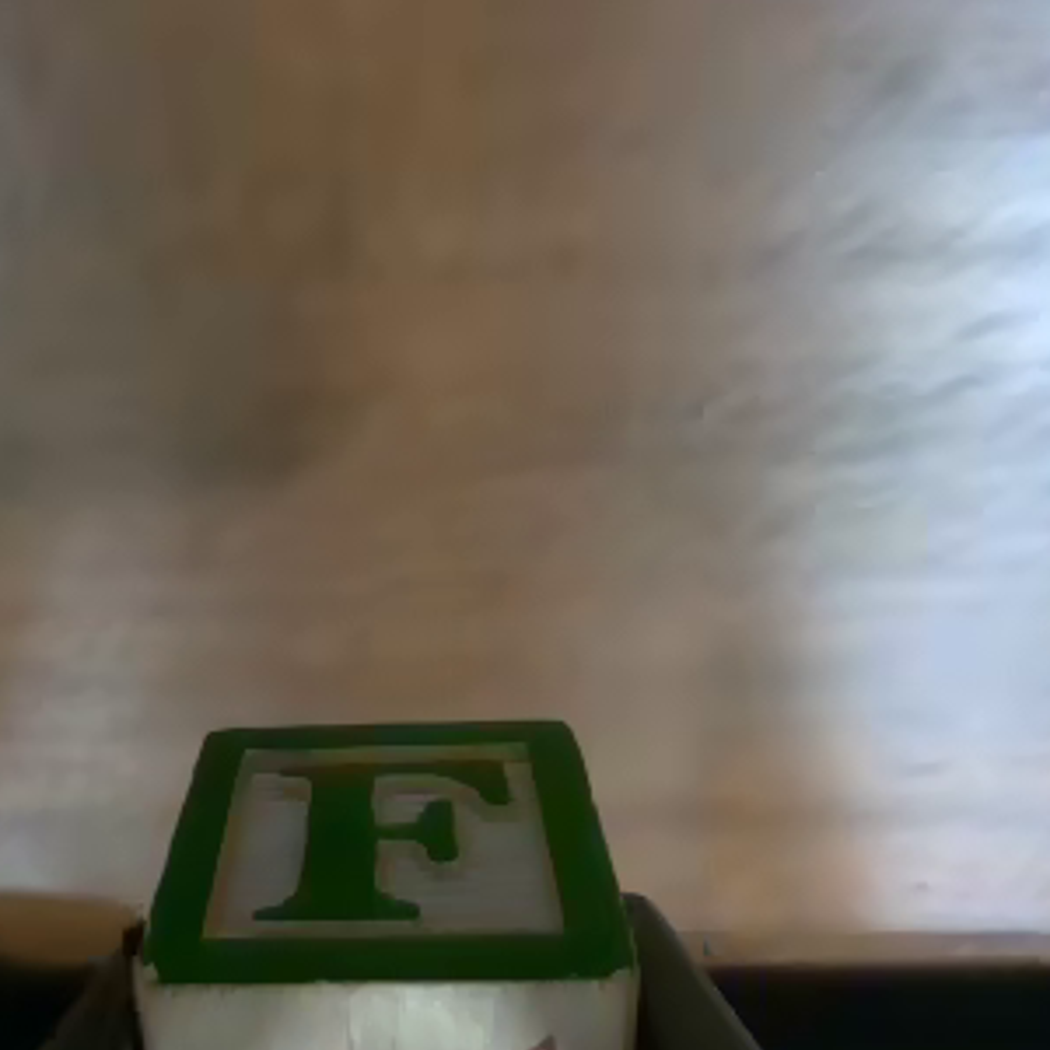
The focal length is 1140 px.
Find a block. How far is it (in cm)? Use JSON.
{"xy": [386, 981], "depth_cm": 6.8}
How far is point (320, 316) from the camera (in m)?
0.094
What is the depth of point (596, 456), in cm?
10.5
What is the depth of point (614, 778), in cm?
15.3
